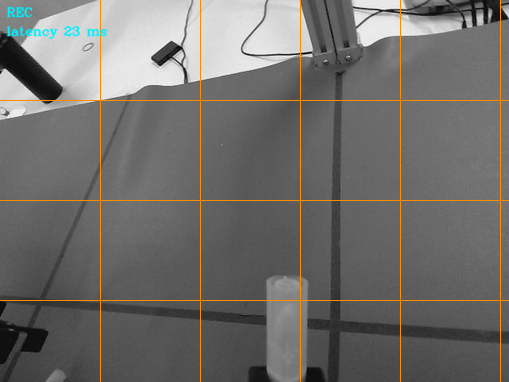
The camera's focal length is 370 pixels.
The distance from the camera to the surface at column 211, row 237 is 0.46 meters.
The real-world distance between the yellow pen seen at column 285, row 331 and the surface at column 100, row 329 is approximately 0.39 meters.
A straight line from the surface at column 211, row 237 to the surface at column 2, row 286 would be 0.35 meters long.
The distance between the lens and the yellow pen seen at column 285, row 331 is 0.14 meters.
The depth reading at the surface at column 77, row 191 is 0.60 meters.
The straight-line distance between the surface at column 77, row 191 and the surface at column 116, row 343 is 0.28 meters.
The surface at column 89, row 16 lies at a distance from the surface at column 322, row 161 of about 1.10 meters.
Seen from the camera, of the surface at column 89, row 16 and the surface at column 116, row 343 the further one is the surface at column 89, row 16.
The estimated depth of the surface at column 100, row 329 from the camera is 0.45 meters.
